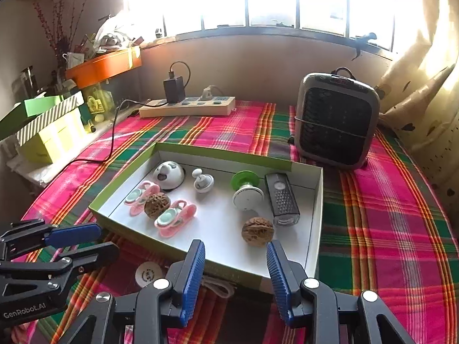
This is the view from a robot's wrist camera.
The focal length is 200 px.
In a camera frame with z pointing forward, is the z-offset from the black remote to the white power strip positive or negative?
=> Positive
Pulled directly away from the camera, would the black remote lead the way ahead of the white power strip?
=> No
